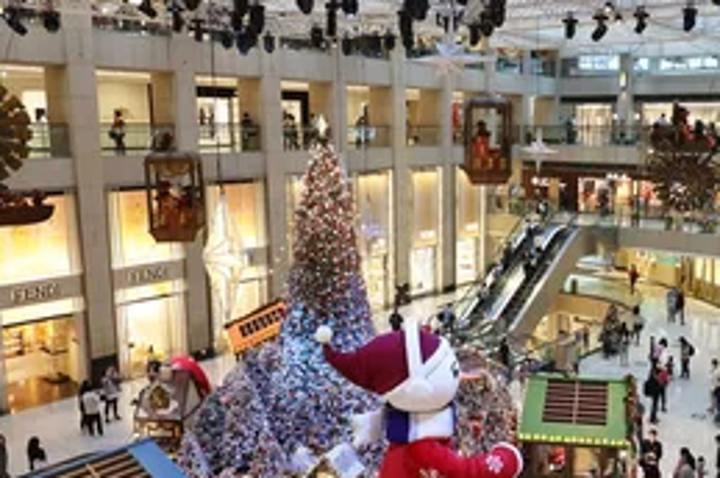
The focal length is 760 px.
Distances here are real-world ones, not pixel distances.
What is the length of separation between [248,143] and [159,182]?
979 centimetres

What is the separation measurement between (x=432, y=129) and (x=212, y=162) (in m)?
9.29

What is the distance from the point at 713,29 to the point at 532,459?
20.7 metres

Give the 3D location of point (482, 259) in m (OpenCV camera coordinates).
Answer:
(5.02, 0.84, 30.29)

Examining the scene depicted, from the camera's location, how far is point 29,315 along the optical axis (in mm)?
18246

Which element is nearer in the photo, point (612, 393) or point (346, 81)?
point (612, 393)

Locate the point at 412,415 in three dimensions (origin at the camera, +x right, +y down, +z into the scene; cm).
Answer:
(56, 173, 756)

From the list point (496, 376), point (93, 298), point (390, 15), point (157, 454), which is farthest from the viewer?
point (390, 15)

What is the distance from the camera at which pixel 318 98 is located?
80.5 ft

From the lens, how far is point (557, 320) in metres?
23.8

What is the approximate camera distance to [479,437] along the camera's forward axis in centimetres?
1113

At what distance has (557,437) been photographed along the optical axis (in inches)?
402

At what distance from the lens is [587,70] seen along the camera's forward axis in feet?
119

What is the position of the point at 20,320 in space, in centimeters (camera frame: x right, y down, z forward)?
(-698, 175, 1816)

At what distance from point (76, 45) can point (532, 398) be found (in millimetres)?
13106

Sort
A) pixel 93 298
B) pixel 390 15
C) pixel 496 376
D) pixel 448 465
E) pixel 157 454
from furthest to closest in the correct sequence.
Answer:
pixel 390 15 → pixel 93 298 → pixel 496 376 → pixel 157 454 → pixel 448 465

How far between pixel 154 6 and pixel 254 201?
21.3ft

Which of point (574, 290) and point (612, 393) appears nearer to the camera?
point (612, 393)

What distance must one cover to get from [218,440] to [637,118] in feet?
95.2

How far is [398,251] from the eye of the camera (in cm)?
2610

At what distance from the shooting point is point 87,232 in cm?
1861

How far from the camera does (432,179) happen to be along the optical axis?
2764 cm

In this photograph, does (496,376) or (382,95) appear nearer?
(496,376)
